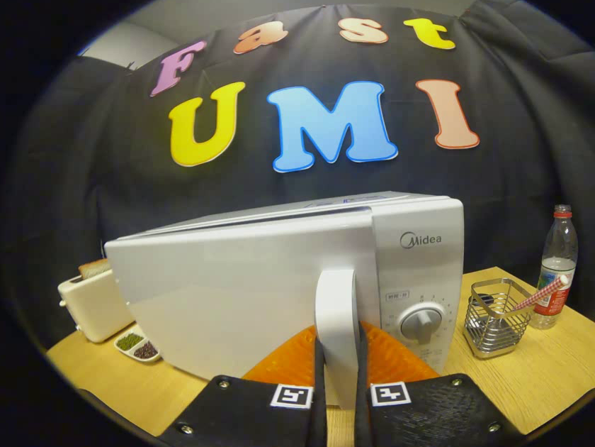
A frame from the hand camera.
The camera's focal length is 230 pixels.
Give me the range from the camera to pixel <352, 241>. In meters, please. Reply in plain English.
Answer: The camera is separated from pixel <352, 241> by 0.140 m.
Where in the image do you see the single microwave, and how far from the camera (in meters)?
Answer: <305, 281>, 0.147 m
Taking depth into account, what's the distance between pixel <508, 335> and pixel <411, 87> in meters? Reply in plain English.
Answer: distance from pixel <508, 335> to pixel <411, 87> is roughly 0.749 m
